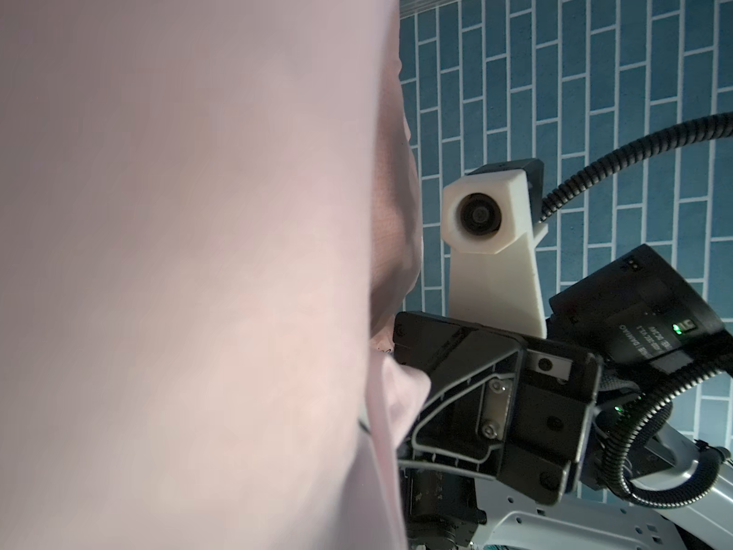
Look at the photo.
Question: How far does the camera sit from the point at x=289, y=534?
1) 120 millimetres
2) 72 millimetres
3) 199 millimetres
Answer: 2

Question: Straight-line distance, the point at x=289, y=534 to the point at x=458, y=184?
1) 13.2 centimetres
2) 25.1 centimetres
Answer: 1

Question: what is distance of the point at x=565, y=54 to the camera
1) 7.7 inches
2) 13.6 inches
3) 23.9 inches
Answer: 3

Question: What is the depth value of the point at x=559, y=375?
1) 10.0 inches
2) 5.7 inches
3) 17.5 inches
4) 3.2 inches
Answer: 2

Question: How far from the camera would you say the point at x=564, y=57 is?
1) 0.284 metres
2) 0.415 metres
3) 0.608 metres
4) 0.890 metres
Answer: 3

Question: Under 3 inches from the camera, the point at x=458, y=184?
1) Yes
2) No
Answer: 2

